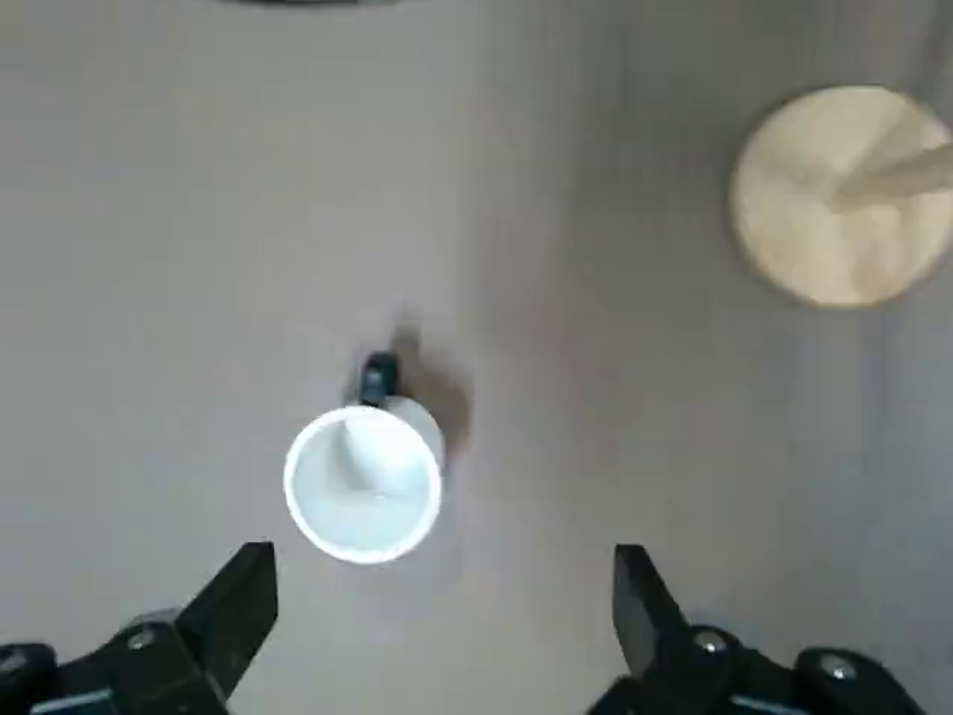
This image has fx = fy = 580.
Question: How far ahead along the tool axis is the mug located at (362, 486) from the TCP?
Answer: 269 mm

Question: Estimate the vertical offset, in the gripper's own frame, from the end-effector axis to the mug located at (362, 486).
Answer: 75 mm down

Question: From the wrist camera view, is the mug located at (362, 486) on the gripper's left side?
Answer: yes

